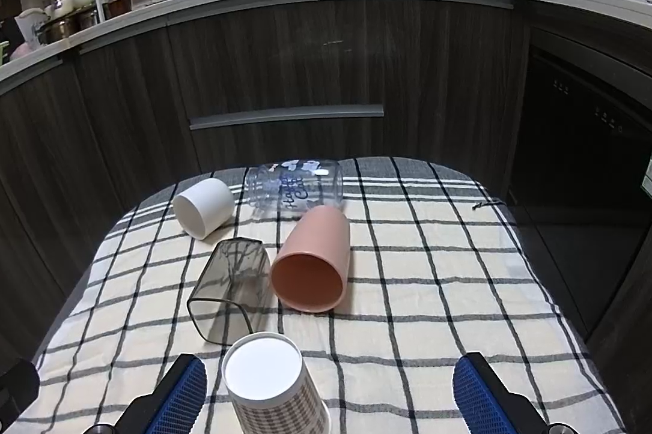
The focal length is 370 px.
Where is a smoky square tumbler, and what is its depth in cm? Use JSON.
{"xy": [231, 292], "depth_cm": 31.4}
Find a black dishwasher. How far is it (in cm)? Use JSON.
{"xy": [601, 147], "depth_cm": 54.2}
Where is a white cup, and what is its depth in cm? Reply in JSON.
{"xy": [202, 207], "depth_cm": 44.4}
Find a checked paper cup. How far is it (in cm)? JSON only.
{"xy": [279, 409], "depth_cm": 21.0}
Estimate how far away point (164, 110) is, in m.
1.01
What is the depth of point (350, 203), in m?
0.52
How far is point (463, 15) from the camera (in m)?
0.77
